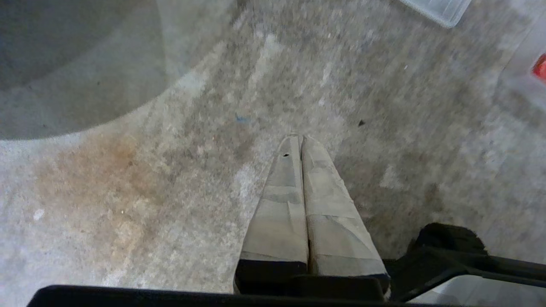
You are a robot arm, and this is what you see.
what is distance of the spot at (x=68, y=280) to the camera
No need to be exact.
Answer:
23 inches.
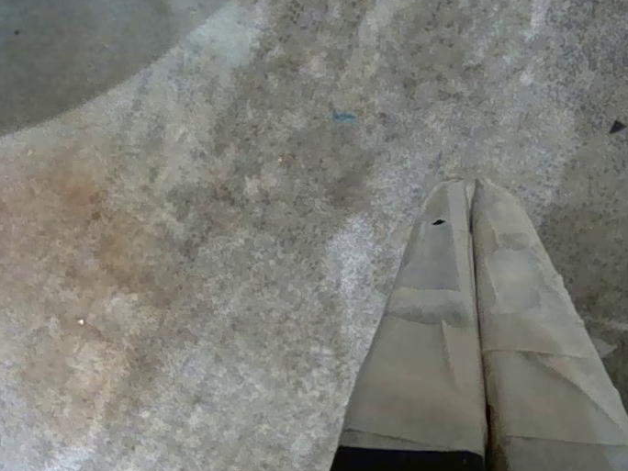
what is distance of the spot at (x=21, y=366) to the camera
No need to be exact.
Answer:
25 inches.
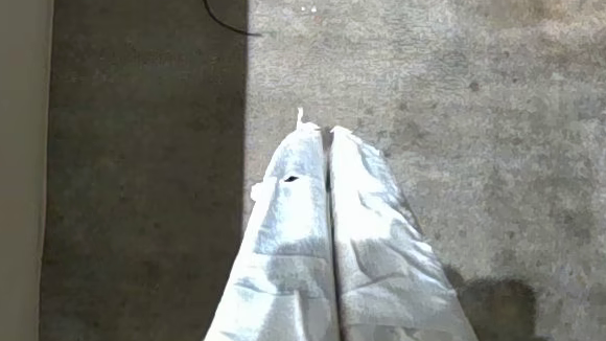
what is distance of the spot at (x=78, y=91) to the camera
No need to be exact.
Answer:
23 inches.
